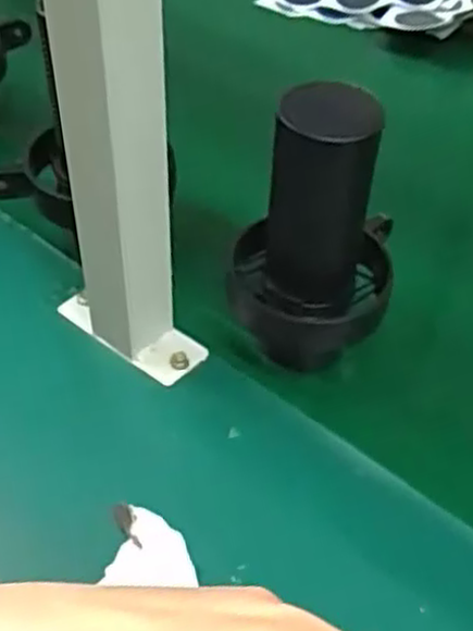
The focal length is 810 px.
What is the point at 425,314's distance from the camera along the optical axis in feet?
2.894

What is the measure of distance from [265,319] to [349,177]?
0.098m

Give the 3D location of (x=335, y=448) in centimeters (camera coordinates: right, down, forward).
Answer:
(5.7, 7.7, 46.1)

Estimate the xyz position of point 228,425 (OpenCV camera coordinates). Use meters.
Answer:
(-0.004, 0.066, 0.475)

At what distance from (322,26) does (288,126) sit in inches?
18.56

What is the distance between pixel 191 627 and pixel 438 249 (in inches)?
28.65

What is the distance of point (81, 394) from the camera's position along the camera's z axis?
51.9cm

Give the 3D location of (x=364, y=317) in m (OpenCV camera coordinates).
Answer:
(0.073, 0.002, 0.461)

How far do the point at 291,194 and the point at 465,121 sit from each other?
445mm

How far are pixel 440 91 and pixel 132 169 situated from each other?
0.470 meters

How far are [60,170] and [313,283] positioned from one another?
7.78 inches

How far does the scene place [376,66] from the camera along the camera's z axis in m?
0.824

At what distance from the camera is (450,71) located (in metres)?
0.812

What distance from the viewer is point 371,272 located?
507 millimetres

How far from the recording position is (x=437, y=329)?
885mm

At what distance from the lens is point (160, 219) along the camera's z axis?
48.6 cm

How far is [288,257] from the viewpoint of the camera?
18.46 inches

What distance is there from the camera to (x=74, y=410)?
52.0 centimetres
